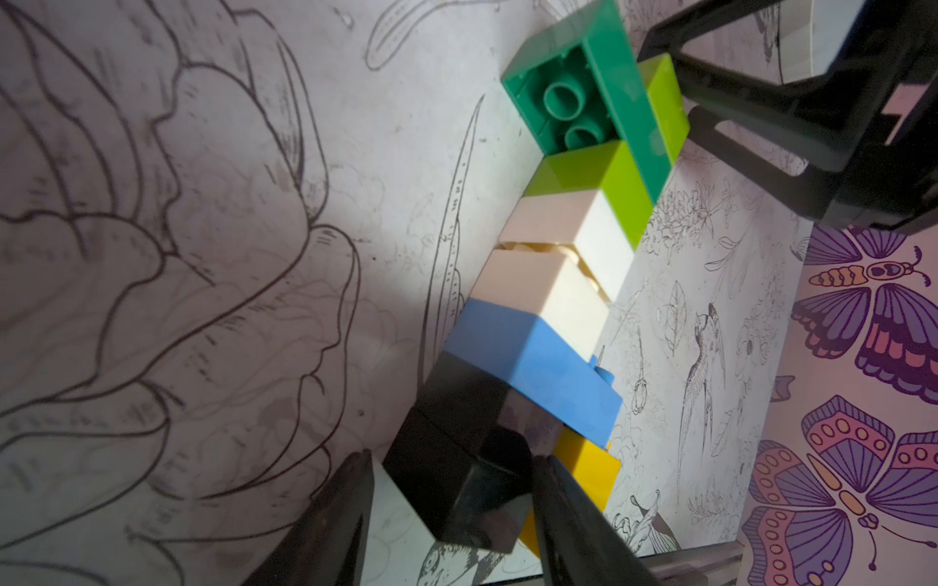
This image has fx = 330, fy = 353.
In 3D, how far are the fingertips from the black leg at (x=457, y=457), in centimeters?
1.1 centimeters
